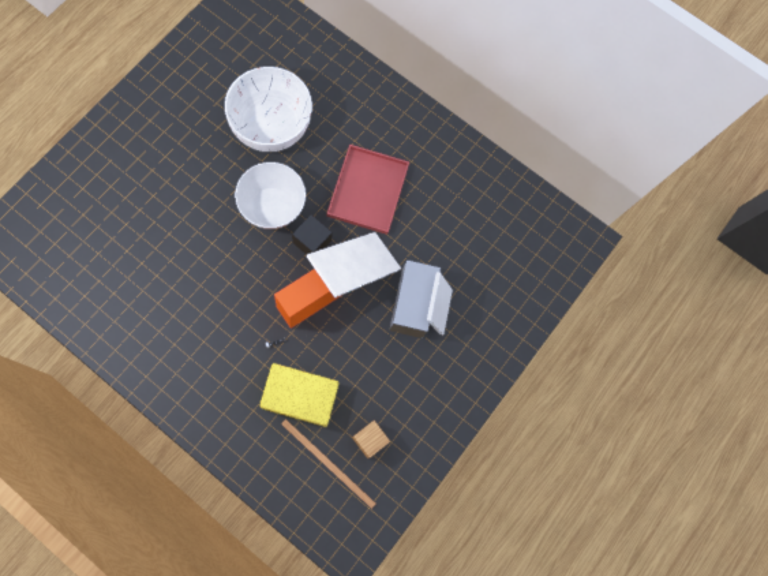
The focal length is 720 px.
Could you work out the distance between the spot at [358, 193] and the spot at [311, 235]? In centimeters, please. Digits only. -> 12.3
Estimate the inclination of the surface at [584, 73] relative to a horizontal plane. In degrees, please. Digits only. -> 90
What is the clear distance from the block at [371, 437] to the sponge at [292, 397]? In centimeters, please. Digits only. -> 4.1
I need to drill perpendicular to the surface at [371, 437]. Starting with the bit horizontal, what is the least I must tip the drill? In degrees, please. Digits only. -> 90
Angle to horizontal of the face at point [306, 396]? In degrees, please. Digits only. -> 0
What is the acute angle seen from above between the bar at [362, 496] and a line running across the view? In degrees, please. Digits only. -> 41
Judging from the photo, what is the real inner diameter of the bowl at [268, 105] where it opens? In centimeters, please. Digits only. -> 13.2
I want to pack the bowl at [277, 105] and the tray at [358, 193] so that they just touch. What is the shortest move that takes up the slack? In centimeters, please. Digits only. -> 7.7
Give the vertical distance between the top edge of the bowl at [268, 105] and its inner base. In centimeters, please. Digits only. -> 6.2
